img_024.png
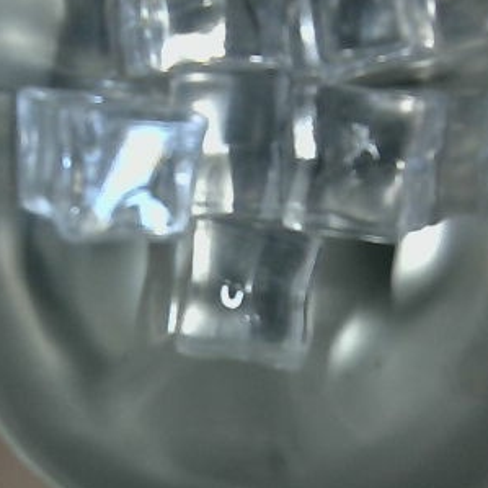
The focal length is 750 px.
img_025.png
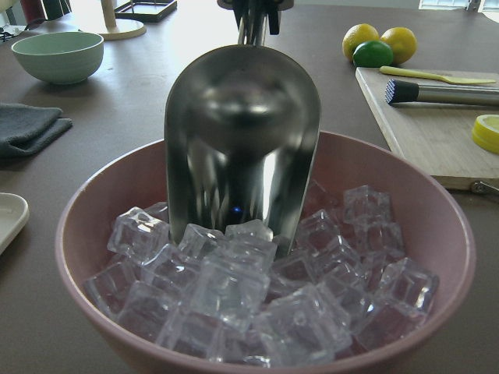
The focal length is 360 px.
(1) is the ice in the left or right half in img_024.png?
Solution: left
